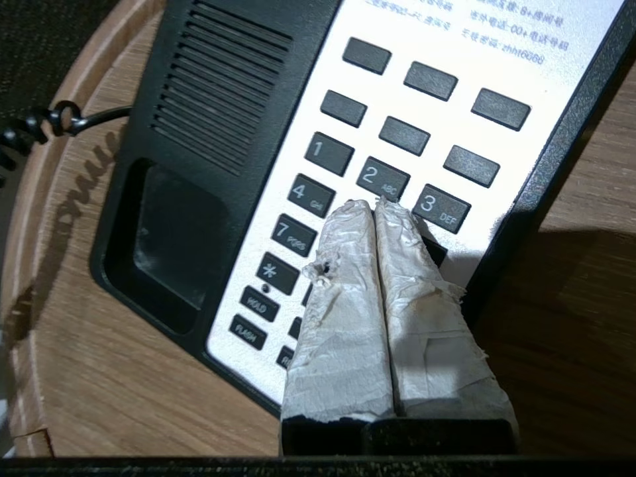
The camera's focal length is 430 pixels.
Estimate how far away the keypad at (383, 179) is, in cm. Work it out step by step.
True span: about 1.4 cm
Edge pixels: (362, 169), (403, 190)
Span in the image = sqrt((403 - 362)^2 + (190 - 169)^2) = 46 px
Distance = focal length * true span / span in the image = 430 * 1.4 / 46 = 13.1 cm
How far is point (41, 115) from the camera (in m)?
0.197
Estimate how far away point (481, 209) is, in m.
0.124
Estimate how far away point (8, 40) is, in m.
0.448
